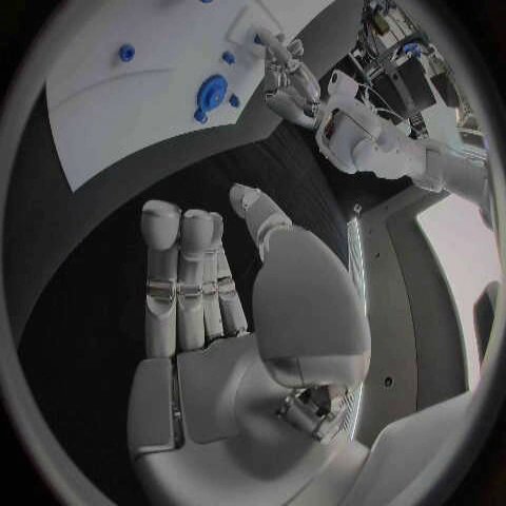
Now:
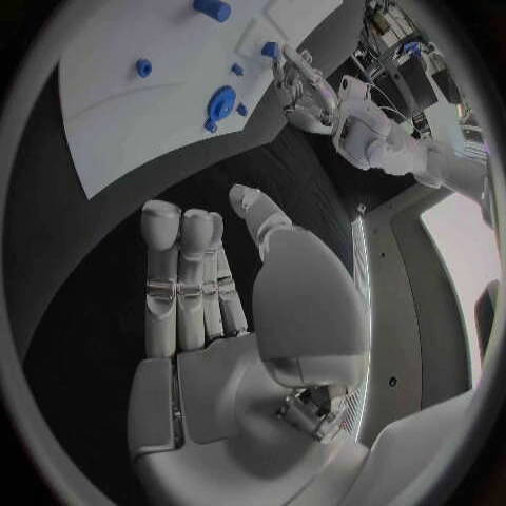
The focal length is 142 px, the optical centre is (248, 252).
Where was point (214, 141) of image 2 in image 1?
[205, 133]
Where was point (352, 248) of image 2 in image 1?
[348, 248]
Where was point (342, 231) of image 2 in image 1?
[337, 231]
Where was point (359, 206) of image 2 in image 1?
[355, 206]
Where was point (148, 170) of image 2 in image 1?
[136, 160]
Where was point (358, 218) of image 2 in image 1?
[354, 218]
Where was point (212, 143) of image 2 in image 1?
[203, 135]
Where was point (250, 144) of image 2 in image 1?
[244, 139]
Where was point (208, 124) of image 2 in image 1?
[198, 115]
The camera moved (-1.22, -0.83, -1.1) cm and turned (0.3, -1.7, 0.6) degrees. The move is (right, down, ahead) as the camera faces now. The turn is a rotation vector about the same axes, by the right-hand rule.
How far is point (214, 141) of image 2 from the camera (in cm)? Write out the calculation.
Same point in image 1: (205, 133)
Lens distortion: too large to triangulate
Depth by eye ≈ 31.3 cm
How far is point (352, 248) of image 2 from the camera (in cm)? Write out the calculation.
Same point in image 1: (348, 248)
Lens distortion: too large to triangulate
Depth by eye ≈ 194.3 cm
